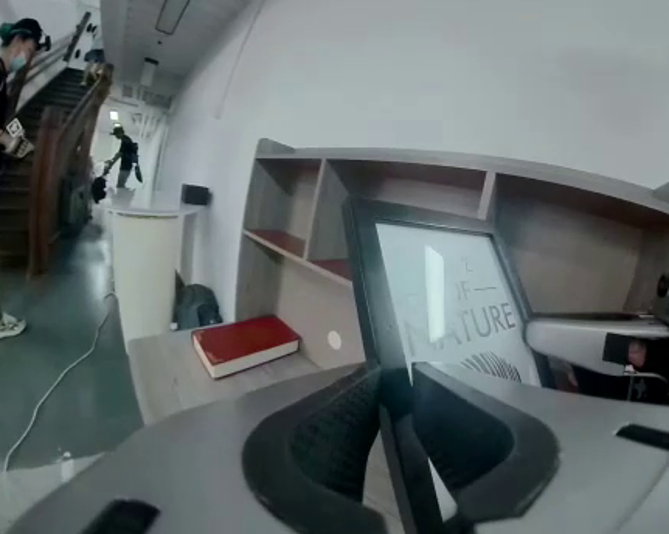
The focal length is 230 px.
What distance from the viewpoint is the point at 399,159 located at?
33.7 centimetres

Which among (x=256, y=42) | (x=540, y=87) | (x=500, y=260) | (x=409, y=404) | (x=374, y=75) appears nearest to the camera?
(x=409, y=404)

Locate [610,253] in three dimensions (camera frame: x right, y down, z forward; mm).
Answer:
(427, -9, 210)

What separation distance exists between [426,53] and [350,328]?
735mm

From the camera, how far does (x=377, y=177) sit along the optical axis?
51.0cm

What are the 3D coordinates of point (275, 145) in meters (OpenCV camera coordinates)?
(-0.186, -0.352, 0.649)

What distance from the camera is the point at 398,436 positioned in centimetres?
10.1

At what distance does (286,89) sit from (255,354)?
3.279 feet

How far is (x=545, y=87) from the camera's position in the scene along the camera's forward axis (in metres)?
0.251

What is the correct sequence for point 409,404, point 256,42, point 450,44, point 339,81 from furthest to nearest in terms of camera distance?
point 256,42, point 339,81, point 450,44, point 409,404

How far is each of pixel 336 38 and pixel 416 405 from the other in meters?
1.070

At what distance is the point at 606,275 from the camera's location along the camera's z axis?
0.218 meters

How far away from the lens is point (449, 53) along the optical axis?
37.9 centimetres

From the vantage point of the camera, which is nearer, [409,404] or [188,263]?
[409,404]

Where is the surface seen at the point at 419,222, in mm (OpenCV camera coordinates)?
(53, -28, 139)

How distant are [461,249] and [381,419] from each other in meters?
0.114

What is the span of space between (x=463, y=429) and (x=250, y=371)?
2.045 feet

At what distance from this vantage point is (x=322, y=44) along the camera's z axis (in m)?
0.708

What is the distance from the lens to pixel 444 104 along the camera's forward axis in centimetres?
40.4

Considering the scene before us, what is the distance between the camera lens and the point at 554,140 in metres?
0.260

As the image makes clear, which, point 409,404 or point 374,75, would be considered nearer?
point 409,404

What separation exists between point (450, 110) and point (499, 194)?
0.884 feet

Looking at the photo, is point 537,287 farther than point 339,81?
No
